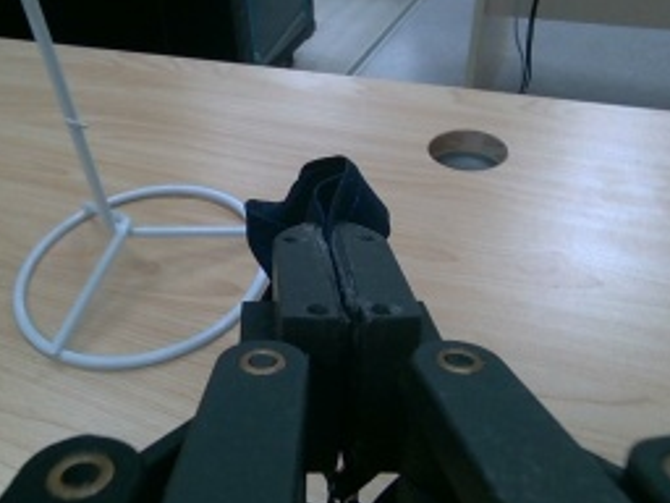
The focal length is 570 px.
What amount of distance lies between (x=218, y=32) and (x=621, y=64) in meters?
1.32

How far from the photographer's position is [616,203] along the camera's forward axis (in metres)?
0.33

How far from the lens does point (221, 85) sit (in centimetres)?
46.2

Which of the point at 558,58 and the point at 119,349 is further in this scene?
the point at 558,58

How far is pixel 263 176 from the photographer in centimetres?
36.0

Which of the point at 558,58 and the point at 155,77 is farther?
the point at 558,58

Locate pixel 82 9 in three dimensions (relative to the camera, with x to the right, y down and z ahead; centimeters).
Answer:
(-61.5, -59.1, 132.1)

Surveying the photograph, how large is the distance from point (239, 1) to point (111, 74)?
112.3 centimetres

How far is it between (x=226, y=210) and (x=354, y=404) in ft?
0.87

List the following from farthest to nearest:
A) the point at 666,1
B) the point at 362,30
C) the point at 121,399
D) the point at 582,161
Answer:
the point at 362,30 → the point at 666,1 → the point at 582,161 → the point at 121,399

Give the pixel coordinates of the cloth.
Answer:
(323, 203)

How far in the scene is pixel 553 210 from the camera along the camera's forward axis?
1.072ft

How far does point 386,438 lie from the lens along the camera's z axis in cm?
8.5

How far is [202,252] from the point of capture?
307 mm

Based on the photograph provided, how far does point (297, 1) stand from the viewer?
1908 mm

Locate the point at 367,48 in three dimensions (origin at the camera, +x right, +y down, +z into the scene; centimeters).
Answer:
(11.7, -74.9, 210.8)

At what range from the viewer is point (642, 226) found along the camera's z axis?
1.033 feet
